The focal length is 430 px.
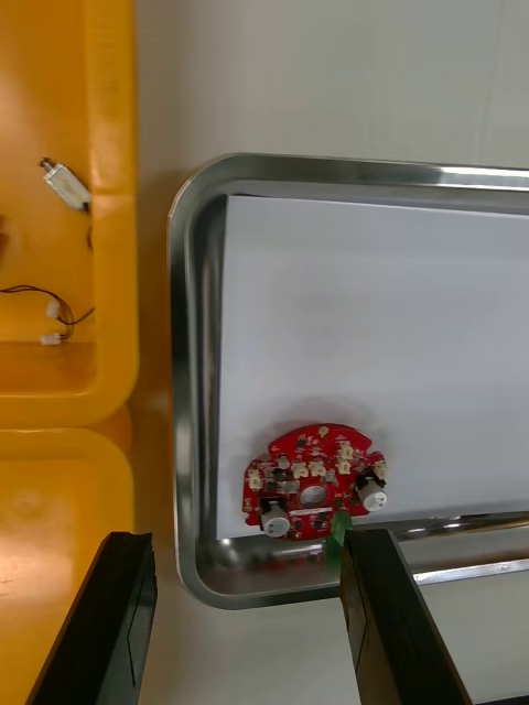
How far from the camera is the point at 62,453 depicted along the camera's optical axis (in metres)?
0.180

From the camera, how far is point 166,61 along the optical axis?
0.212 meters

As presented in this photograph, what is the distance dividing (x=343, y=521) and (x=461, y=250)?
0.188 m

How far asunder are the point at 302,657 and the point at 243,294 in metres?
0.276

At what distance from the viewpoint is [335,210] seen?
0.796 ft

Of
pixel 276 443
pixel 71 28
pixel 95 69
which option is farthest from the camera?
pixel 276 443

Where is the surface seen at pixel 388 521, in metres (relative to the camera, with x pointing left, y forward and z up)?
(-0.094, 0.302, -0.126)

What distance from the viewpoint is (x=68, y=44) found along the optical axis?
201mm

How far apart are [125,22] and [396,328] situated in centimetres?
20.5

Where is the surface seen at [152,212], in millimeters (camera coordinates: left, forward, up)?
(53, 227, 68)

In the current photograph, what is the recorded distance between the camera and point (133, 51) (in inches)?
6.02

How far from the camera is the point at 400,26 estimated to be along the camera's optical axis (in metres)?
0.227

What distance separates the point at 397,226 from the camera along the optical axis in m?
0.251

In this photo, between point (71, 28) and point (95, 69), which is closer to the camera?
point (95, 69)

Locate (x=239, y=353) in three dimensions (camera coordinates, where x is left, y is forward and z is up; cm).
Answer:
(0.8, 25.2, -0.6)

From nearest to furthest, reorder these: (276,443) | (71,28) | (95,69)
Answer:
1. (95,69)
2. (71,28)
3. (276,443)

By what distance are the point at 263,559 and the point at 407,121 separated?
0.278 metres

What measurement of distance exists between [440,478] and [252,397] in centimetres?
15.0

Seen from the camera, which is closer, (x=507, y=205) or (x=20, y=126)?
(x=20, y=126)

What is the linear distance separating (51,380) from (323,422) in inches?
6.34

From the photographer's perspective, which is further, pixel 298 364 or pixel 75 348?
pixel 298 364

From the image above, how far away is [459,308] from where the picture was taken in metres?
0.271

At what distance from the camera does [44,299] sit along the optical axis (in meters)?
0.225
